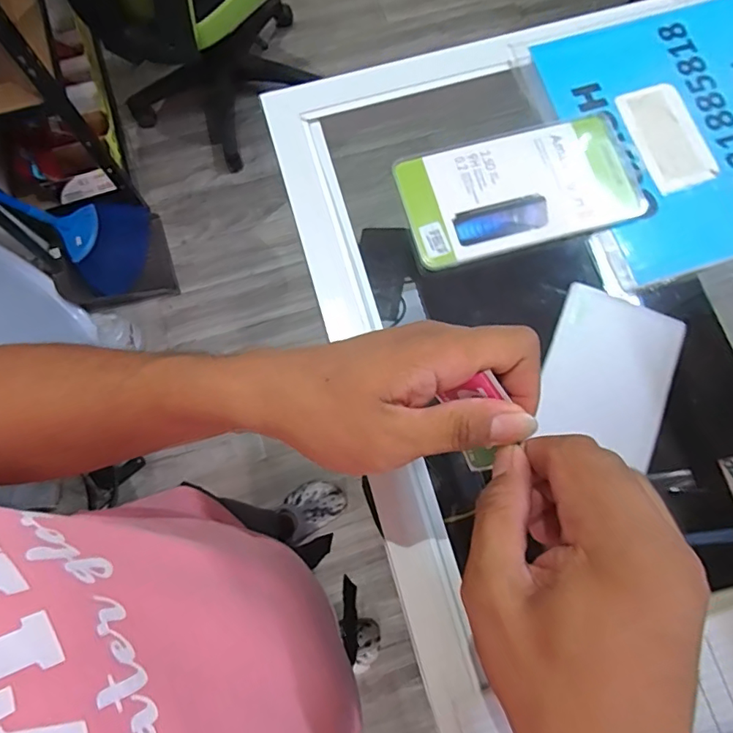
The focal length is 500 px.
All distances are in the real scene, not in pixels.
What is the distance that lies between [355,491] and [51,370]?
109.5cm

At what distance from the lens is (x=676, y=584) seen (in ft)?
0.57

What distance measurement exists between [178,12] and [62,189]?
0.53m

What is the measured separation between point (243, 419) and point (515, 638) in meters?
0.15

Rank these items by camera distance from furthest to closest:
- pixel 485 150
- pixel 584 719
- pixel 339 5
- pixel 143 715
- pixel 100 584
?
pixel 339 5 > pixel 485 150 > pixel 100 584 > pixel 143 715 > pixel 584 719

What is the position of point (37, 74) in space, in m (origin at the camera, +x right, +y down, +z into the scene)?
(-0.648, -0.574, 0.995)

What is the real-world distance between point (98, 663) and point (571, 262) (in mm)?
349

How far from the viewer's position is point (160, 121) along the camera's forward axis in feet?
5.21

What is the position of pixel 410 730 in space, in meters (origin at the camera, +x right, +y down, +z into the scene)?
(0.101, 0.848, 1.177)

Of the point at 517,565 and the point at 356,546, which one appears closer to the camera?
the point at 517,565

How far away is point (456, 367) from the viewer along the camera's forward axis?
22.3cm

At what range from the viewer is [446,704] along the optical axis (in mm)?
289

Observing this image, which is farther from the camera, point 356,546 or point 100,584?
point 356,546

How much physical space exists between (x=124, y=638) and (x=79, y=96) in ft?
5.16

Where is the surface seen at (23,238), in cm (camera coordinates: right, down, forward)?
(-88.0, -32.8, 129.6)

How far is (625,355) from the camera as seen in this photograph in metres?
0.34

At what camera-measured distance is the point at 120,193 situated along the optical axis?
138.0 centimetres

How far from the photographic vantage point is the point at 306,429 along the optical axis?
23.3 cm

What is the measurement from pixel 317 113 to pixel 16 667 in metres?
0.38

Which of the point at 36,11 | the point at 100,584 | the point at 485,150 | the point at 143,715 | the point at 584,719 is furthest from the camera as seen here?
the point at 36,11

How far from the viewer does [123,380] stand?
10.98 inches

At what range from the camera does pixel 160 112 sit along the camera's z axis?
1.57 m

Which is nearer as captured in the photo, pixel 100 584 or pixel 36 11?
pixel 100 584
